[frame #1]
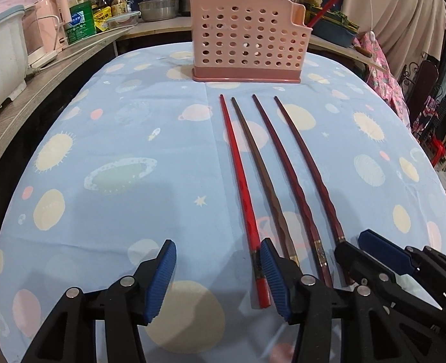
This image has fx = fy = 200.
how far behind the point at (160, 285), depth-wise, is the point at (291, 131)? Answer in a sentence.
With the point at (160, 285) set to zero depth, the point at (291, 131) sits at 129 millimetres.

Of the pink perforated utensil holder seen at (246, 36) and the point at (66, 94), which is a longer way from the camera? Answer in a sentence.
Between the pink perforated utensil holder seen at (246, 36) and the point at (66, 94), the one lying at greater depth is the point at (66, 94).

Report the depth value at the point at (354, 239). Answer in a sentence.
The point at (354, 239) appears at a camera distance of 136 millimetres.

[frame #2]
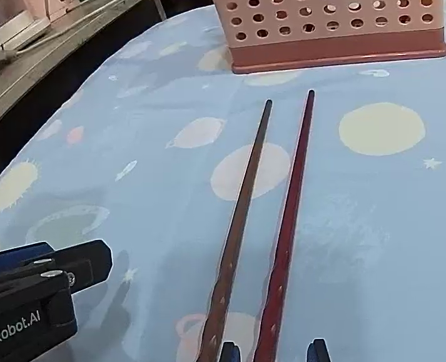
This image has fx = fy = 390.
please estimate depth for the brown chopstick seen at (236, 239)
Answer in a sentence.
The brown chopstick seen at (236, 239) sits 187 millimetres from the camera.

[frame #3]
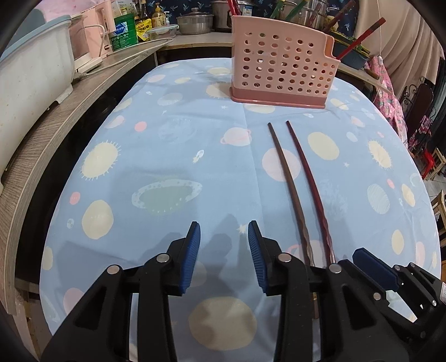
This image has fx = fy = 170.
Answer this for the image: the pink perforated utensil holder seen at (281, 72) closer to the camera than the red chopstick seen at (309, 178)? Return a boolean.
False

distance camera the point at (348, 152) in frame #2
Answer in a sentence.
The distance from the camera to the point at (348, 152) in frame #2 is 210 millimetres.

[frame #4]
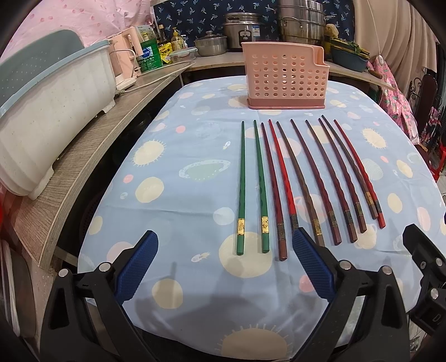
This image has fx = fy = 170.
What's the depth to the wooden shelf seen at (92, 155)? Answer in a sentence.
The estimated depth of the wooden shelf seen at (92, 155) from the camera is 212 millimetres.

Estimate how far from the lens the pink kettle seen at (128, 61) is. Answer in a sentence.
The camera sees the pink kettle seen at (128, 61) at a depth of 501 millimetres.

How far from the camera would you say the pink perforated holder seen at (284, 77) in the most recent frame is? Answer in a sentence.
The range from the camera to the pink perforated holder seen at (284, 77) in the most recent frame is 282 millimetres.

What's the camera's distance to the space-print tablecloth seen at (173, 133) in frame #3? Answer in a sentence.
The camera sees the space-print tablecloth seen at (173, 133) in frame #3 at a depth of 217 millimetres.

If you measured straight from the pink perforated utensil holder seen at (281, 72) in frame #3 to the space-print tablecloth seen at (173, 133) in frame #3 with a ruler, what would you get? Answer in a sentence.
Taking depth into account, the pink perforated utensil holder seen at (281, 72) in frame #3 and the space-print tablecloth seen at (173, 133) in frame #3 are 189 millimetres apart.

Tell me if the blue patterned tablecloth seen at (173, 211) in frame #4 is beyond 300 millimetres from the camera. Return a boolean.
False

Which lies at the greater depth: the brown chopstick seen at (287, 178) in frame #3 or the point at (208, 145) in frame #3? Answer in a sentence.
Comparing the brown chopstick seen at (287, 178) in frame #3 with the point at (208, 145) in frame #3, the object at greater depth is the point at (208, 145) in frame #3.

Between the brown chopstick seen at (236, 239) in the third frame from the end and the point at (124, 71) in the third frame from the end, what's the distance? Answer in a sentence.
Going straight from the brown chopstick seen at (236, 239) in the third frame from the end to the point at (124, 71) in the third frame from the end covers 327 millimetres.

